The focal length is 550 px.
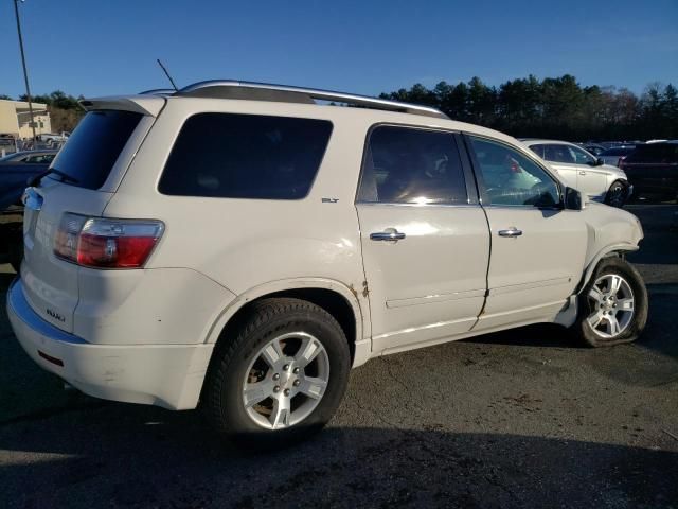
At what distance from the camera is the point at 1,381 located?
12.6ft

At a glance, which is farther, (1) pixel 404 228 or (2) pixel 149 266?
(1) pixel 404 228

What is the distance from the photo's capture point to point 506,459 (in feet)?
9.81

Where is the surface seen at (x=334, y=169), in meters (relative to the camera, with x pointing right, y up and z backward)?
(-0.03, 0.49, -3.12)

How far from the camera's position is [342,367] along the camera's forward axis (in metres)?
3.13

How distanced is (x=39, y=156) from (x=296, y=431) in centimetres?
868

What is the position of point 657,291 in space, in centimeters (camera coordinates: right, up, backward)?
(372, -43, -640)

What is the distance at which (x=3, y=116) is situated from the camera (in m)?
66.0

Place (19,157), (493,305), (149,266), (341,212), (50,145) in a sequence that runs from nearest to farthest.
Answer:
(149,266) → (341,212) → (493,305) → (19,157) → (50,145)

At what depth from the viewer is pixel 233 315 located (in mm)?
2781

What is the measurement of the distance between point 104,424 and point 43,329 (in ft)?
2.91

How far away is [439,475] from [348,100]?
2.22m

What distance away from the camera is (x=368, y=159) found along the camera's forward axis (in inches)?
129

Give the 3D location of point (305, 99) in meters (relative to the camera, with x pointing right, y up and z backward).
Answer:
(-0.20, 0.91, -3.23)

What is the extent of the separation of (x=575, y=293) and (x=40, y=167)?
6.45 m

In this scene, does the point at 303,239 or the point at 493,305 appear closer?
the point at 303,239

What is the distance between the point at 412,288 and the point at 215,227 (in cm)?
133

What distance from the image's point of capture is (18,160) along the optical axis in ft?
29.3

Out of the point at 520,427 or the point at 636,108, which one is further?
the point at 636,108

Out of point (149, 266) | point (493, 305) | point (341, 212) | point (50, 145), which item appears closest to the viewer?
point (149, 266)

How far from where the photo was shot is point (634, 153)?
15891 mm

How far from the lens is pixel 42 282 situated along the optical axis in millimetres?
2822

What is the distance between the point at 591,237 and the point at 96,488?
12.6 feet
